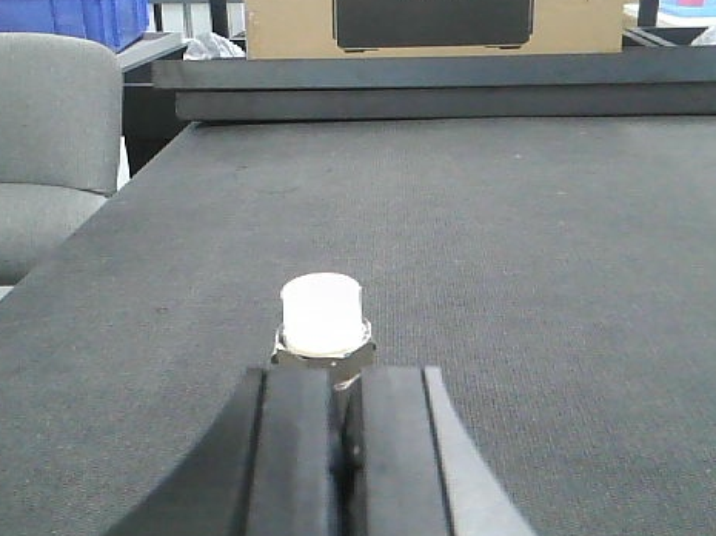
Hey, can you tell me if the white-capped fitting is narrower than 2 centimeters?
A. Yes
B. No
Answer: B.
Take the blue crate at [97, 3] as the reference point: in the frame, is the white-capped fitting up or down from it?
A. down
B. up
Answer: A.
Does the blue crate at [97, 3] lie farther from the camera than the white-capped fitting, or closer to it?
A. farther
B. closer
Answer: A.
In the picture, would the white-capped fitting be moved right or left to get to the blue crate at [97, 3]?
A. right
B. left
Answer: B.
